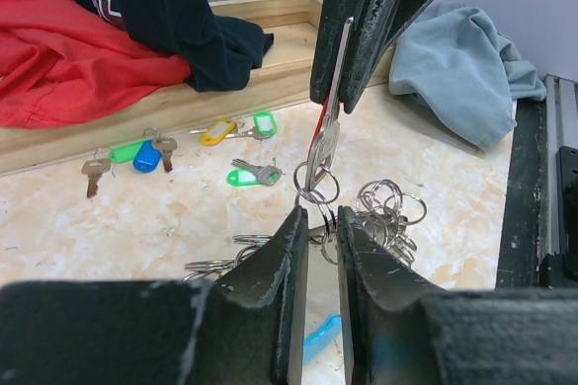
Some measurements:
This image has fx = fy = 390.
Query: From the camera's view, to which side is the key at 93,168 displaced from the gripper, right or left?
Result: left
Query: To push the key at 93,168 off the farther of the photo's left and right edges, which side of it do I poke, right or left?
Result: left
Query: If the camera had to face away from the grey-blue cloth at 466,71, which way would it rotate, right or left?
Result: left
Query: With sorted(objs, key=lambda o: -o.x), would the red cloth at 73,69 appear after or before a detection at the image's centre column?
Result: after
